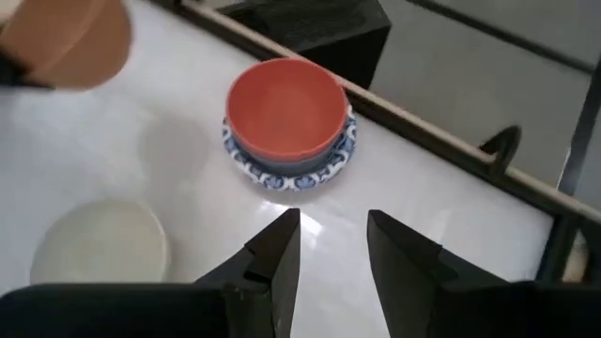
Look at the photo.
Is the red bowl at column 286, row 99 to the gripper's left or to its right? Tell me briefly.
From what I can see, left.
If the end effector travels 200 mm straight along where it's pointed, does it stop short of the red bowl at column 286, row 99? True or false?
true
